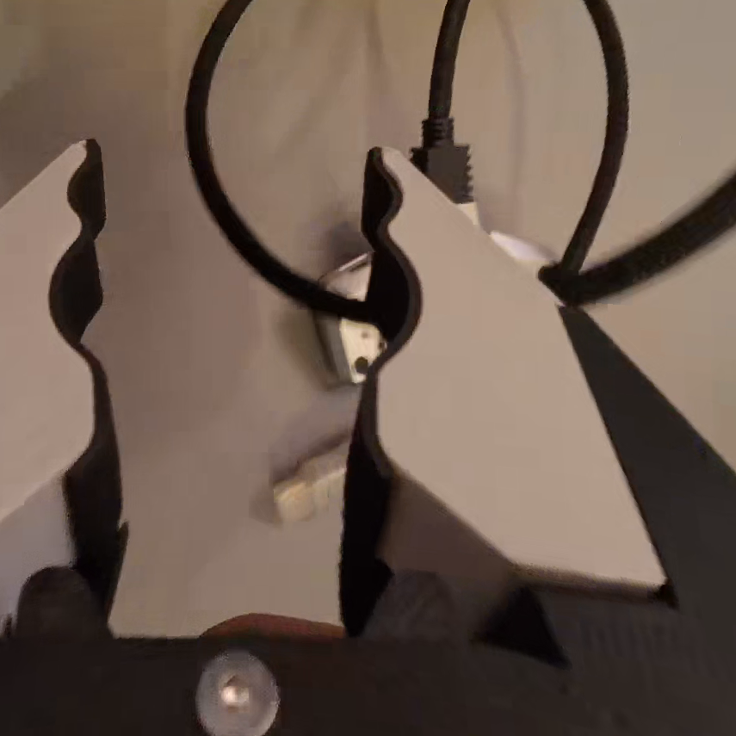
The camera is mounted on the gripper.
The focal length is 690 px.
the spot at pixel (419,239) depth - 4.2 inches
which farther the spot at pixel (100,214) vs the spot at pixel (77,392) - the spot at pixel (100,214)
camera depth of the spot at pixel (452,324) - 3.7 inches
less depth (the spot at pixel (108,91) vs the spot at pixel (372,178)) - the spot at pixel (372,178)
the spot at pixel (87,9) camera distance - 9.7 inches
the spot at pixel (87,9) to the spot at pixel (100,214) dist - 7.4 inches
